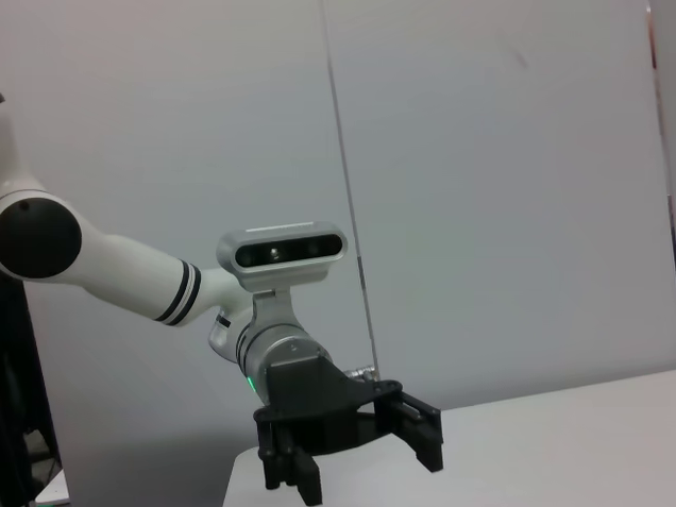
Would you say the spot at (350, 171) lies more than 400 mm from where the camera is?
Yep

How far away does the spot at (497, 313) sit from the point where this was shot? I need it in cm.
From where the picture was taken, the spot at (497, 313) is about 82.0 cm away.

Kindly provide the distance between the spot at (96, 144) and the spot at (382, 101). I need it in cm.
The spot at (96, 144) and the spot at (382, 101) are 34.0 cm apart.

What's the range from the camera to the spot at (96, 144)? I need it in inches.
The range from the camera to the spot at (96, 144) is 30.0 in.

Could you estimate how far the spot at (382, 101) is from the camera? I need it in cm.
The distance from the camera to the spot at (382, 101) is 77.7 cm.

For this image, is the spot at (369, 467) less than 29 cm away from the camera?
Nope

